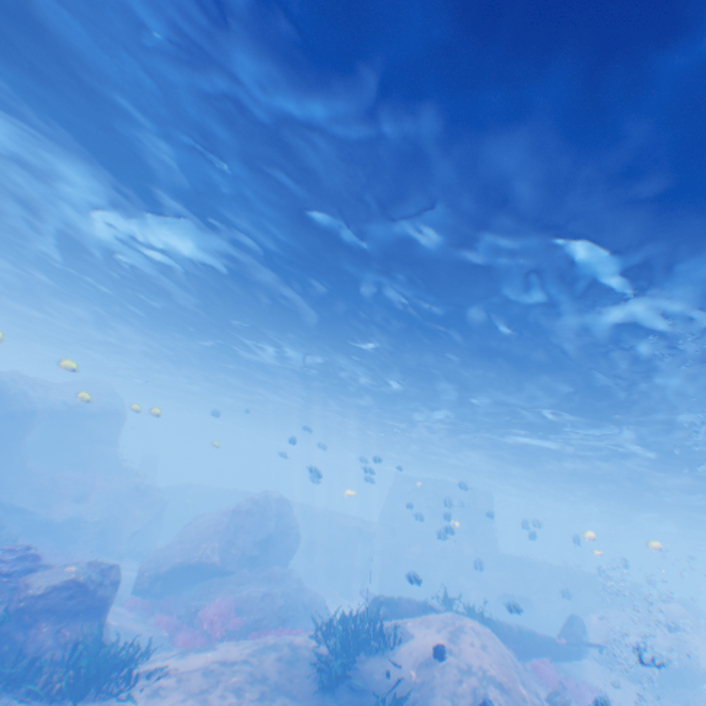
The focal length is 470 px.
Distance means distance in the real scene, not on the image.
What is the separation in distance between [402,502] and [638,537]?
38.1 meters

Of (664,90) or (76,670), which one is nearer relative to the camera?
(664,90)

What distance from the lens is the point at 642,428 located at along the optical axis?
19.9 metres

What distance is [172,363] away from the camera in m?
33.9

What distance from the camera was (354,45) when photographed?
7.63 metres

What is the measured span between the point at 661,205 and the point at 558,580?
34.4 m

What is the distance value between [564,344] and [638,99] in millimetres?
8910

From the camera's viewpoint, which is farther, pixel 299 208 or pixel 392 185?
pixel 299 208

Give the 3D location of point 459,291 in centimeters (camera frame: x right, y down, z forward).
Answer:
(316, -178, 1363)

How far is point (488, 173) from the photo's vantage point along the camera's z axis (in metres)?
9.20

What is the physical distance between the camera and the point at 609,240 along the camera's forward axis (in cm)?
989

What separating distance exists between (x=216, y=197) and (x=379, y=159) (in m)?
5.12

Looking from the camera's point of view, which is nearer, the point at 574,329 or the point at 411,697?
the point at 411,697

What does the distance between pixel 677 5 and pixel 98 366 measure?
4707 centimetres

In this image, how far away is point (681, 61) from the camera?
20.8ft

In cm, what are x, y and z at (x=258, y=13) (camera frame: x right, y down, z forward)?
(-145, -528, 765)

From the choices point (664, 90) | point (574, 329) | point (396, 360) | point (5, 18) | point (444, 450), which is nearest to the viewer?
point (664, 90)

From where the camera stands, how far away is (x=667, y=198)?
8.45m

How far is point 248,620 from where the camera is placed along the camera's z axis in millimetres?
17411

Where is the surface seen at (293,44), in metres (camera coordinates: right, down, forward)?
(-0.94, -5.03, 7.95)

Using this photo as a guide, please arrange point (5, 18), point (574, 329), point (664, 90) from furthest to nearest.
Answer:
point (574, 329), point (5, 18), point (664, 90)

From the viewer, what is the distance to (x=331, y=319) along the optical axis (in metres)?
18.3

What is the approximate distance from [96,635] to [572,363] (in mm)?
16456
